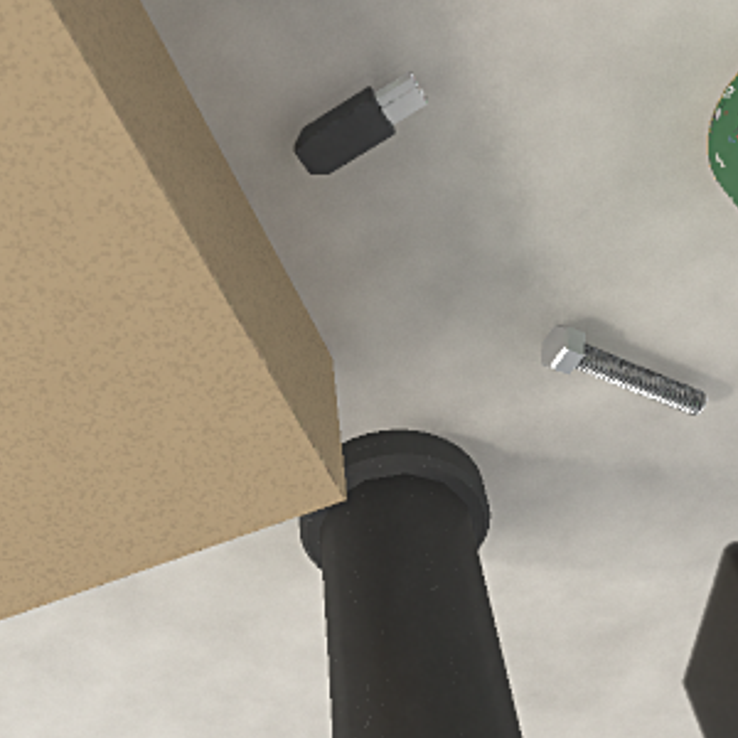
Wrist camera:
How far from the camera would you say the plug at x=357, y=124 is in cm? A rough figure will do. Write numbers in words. thirty-seven centimetres
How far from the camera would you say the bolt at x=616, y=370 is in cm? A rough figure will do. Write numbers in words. forty-four centimetres
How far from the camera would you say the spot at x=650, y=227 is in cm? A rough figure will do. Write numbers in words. forty-two centimetres
